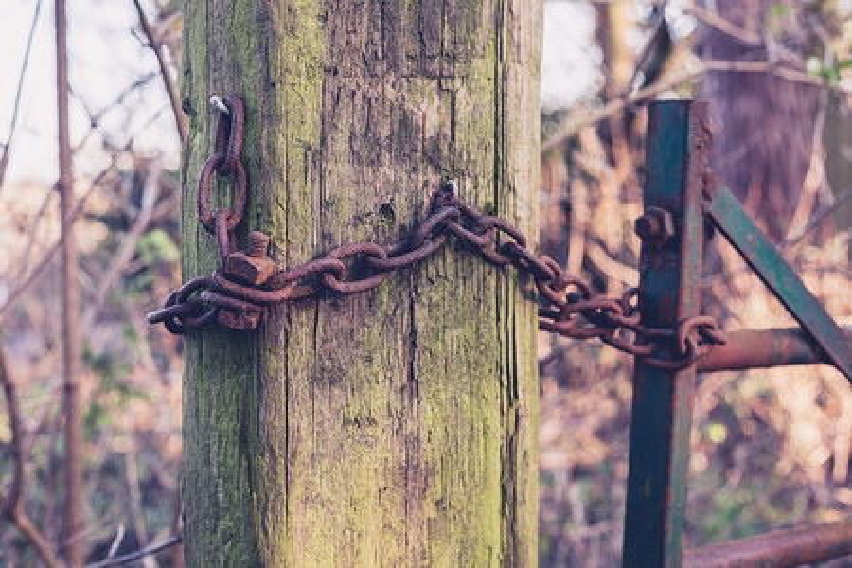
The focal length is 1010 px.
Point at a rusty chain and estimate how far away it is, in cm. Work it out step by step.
Location: (375, 267)
Endpoints: (205, 228), (722, 336)
Apparent size = sqrt((722 - 205)^2 + (336 - 228)^2) = 528 px
Physical size ≈ 30.2 cm
Distance from the camera = focal length * physical size / apparent size = 1010 * 30.2 / 528 = 57.8 cm
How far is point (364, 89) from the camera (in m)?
0.57
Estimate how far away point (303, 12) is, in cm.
55.6
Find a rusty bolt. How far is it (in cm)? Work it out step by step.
Location: (252, 262)
Endpoints: (239, 279), (267, 237)
Apparent size = sqrt((267 - 239)^2 + (279 - 237)^2) = 50 px
Physical size ≈ 2.7 cm
Distance from the camera = focal length * physical size / apparent size = 1010 * 2.7 / 50 = 54.5 cm
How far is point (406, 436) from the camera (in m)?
0.58
